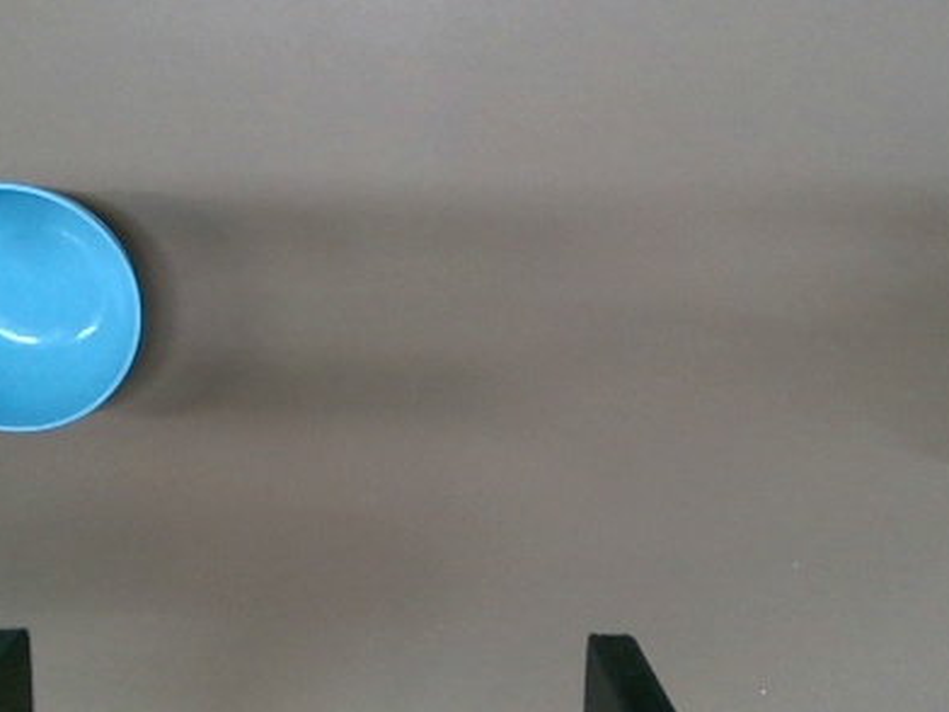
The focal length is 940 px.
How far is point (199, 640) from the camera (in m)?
0.62
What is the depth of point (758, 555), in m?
0.61
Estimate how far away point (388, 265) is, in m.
0.54
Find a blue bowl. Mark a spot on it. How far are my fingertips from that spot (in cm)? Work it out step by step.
Where the fingertips would meet: at (314, 653), depth ≈ 16.4 cm
Blue bowl: at (8, 294), depth ≈ 53.6 cm
Ahead = object depth - fingertip depth = 53.6 - 16.4 = 37.2 cm
Right of the fingertips ≈ -19.9 cm
Down from the fingertips ≈ -6.5 cm
Total distance = √(ahead² + right² + down²) = √(37.2² + (-19.9)² + (-6.5)²) = 42.7 cm
